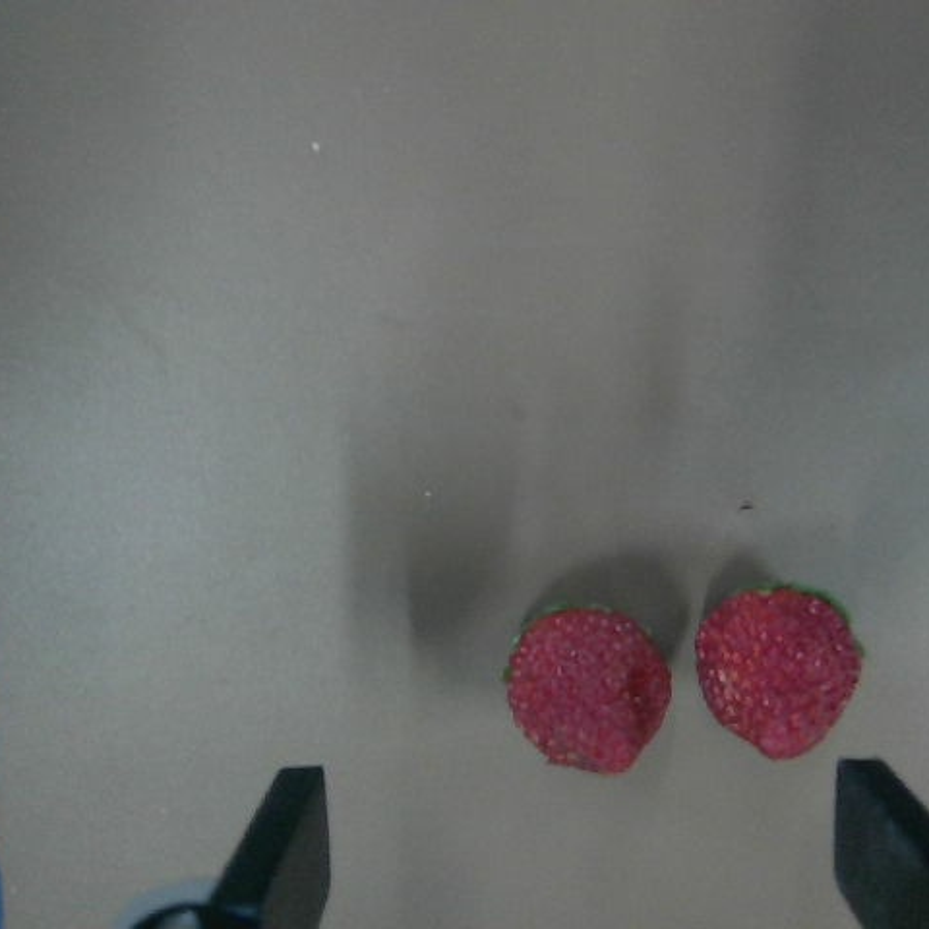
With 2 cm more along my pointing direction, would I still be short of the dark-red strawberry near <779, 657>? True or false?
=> False.
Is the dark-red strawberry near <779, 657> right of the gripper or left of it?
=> right
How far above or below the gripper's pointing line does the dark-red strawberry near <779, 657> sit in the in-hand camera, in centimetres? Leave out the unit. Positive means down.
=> -2.2
